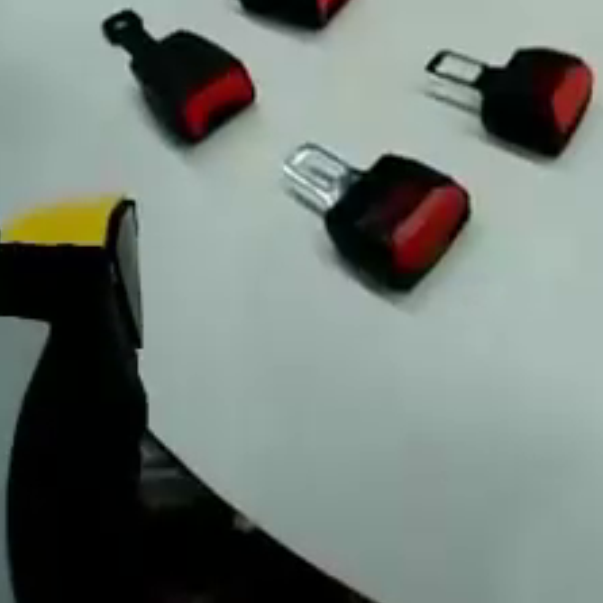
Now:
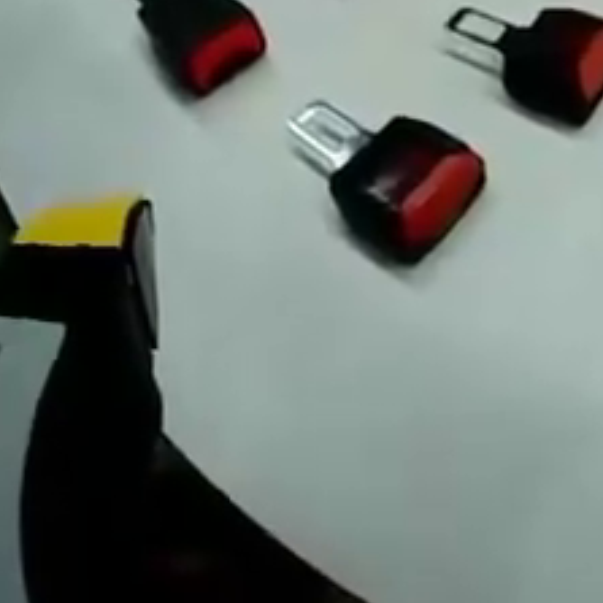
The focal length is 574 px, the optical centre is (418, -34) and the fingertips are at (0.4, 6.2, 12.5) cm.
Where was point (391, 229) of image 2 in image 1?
[383, 259]
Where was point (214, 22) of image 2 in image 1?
[205, 72]
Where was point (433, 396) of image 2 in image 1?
[432, 413]
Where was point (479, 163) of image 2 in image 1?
[464, 196]
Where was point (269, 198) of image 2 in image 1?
[264, 236]
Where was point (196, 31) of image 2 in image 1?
[187, 80]
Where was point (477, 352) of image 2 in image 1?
[470, 371]
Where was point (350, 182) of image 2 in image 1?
[342, 218]
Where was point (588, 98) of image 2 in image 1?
[562, 131]
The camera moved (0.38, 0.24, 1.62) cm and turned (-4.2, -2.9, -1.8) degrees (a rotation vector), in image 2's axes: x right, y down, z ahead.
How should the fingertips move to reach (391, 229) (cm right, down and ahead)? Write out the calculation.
Match in image 1: (383, 259)
Lens distortion: too large to triangulate
Depth by eye ≈ 20.4 cm
Right of the camera ≈ -1.0 cm
Down from the camera ≈ 10.1 cm
From the fingertips = (right, down, depth) − fingertips = (-1.0, 10.1, 20.4) − (0.4, 6.2, 12.5) = (-1.4, 3.9, 7.9) cm
Between the fingers? no
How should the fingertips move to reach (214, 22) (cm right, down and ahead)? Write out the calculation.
Match in image 1: (205, 72)
Lens distortion: too large to triangulate
Depth by eye ≈ 29.1 cm
Right of the camera ≈ -10.8 cm
Down from the camera ≈ 3.0 cm
From the fingertips = (right, down, depth) − fingertips = (-10.8, 3.0, 29.1) − (0.4, 6.2, 12.5) = (-11.2, -3.2, 16.6) cm
Between the fingers? no
